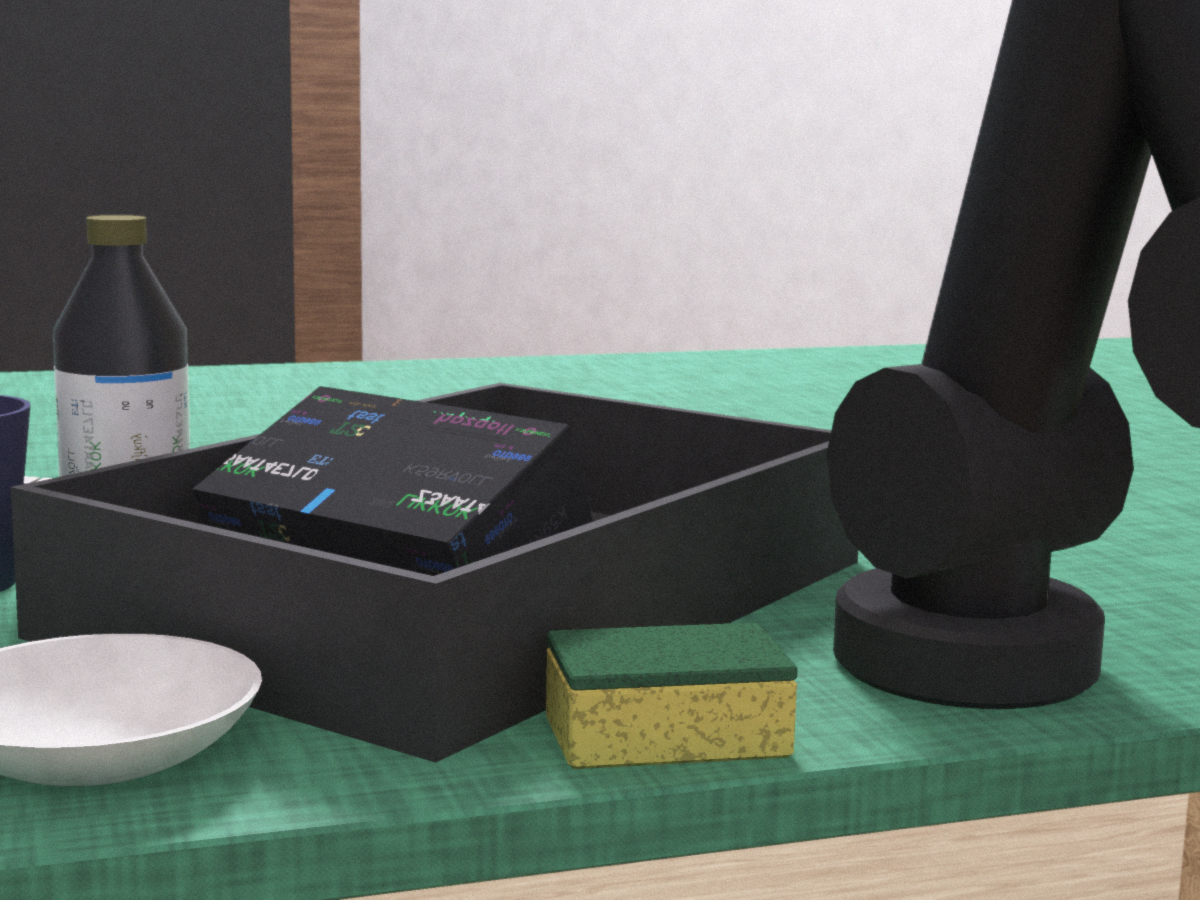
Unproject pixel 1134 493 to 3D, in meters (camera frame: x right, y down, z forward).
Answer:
(0.363, 0.030, 1.212)

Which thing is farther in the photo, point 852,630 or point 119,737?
point 852,630

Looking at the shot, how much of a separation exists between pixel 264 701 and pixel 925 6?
3.413 metres

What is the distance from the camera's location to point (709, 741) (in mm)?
721

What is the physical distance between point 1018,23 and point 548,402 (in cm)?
46.2

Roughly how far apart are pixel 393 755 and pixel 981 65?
338.4 centimetres

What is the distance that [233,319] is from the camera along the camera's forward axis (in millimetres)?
2443

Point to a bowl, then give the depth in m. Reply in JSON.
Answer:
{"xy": [115, 705], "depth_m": 0.756}

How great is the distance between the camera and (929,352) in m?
0.802

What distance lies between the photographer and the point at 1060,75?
0.724 metres

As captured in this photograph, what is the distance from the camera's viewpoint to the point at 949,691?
790 mm

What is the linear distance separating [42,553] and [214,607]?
4.51 inches

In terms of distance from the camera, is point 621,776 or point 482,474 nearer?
point 621,776

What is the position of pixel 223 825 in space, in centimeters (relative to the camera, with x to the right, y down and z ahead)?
(-13.8, 13.8, 65.5)

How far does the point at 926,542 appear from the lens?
2.587 ft

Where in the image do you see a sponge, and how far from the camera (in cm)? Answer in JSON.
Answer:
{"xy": [669, 695], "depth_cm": 71.4}

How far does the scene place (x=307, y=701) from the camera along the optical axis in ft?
2.476

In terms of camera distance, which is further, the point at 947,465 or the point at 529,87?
the point at 529,87

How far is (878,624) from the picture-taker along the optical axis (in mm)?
806
